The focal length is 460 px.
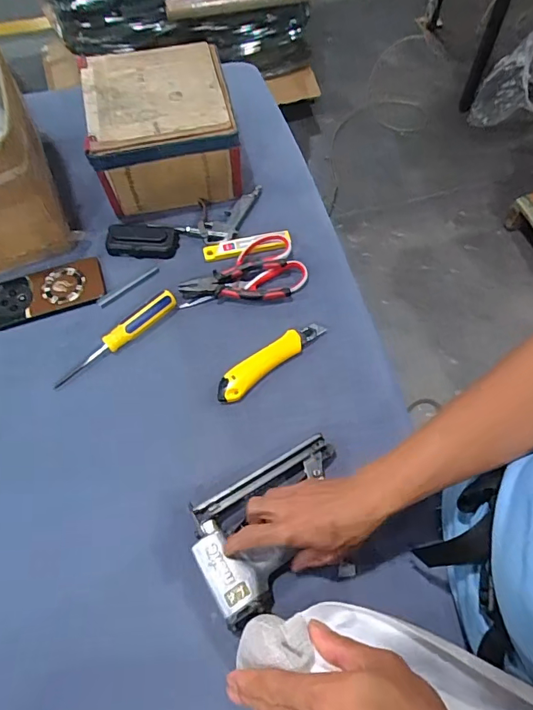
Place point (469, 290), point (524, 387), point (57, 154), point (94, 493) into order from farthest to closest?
point (469, 290), point (57, 154), point (94, 493), point (524, 387)

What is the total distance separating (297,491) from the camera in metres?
0.469

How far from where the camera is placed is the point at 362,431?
577 mm

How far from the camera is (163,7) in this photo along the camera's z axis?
158.3cm

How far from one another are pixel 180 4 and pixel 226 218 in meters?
1.348

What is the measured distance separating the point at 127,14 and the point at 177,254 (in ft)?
4.723

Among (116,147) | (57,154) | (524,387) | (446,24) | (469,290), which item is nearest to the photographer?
(524,387)

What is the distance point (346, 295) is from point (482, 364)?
905 millimetres

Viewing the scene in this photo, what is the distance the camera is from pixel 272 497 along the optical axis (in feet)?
1.576

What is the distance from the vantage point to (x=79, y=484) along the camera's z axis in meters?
0.576

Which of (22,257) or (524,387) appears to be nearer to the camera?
(524,387)

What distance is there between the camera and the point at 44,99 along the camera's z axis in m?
0.850

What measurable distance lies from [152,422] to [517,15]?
8.893ft

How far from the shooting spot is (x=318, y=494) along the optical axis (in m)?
0.456

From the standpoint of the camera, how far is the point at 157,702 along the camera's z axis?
47.1 cm

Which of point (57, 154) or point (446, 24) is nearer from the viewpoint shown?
point (57, 154)

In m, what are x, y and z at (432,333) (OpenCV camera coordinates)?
(0.525, -0.068, 1.452)

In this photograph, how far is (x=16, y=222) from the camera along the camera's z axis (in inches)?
24.74

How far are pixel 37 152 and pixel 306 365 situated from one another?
49.1 centimetres

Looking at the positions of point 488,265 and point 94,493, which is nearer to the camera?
point 94,493

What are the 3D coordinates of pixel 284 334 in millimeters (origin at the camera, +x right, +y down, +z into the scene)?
(25, -29, 636)

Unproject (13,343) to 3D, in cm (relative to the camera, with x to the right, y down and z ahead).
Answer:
(-34.7, -1.6, 62.8)

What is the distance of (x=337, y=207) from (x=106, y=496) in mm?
1458
